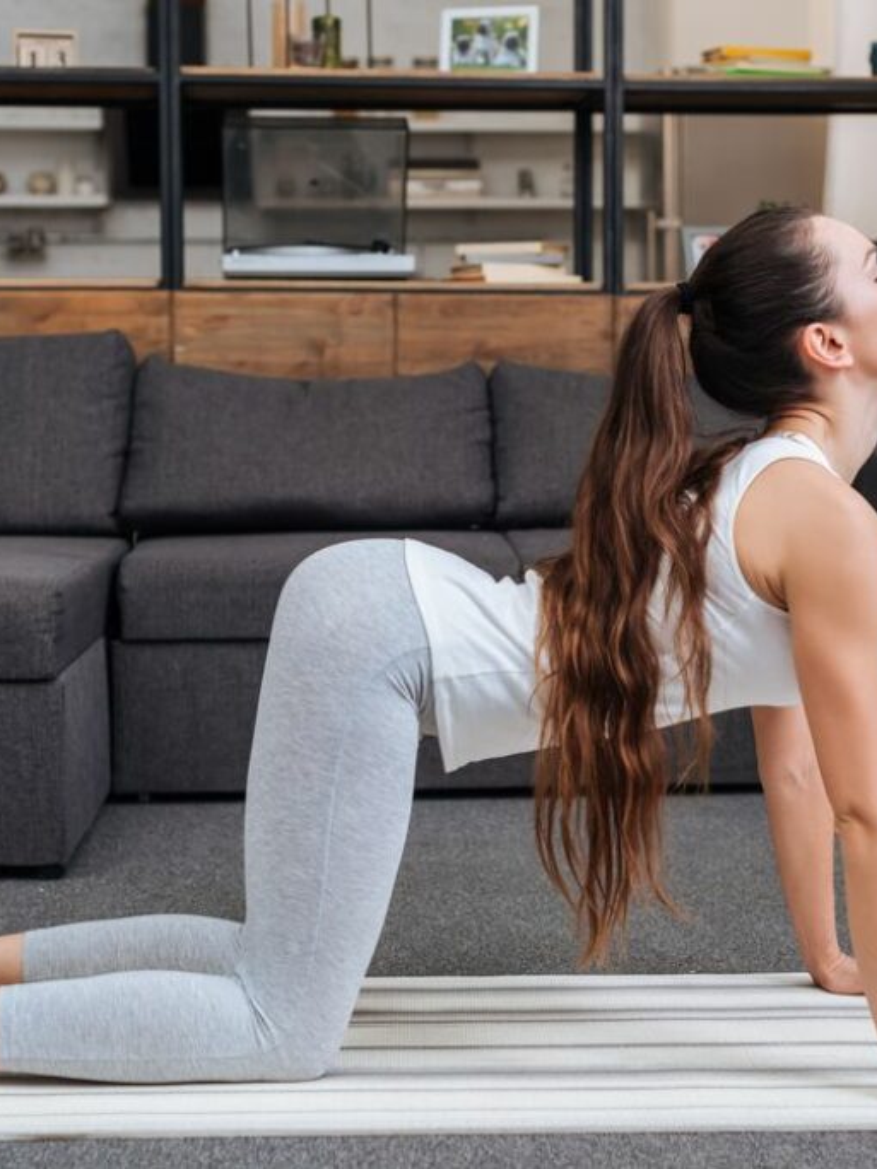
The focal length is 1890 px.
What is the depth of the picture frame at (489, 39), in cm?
419.5
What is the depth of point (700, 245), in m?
4.375
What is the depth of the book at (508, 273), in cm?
415.2
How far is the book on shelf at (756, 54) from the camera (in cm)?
417.6
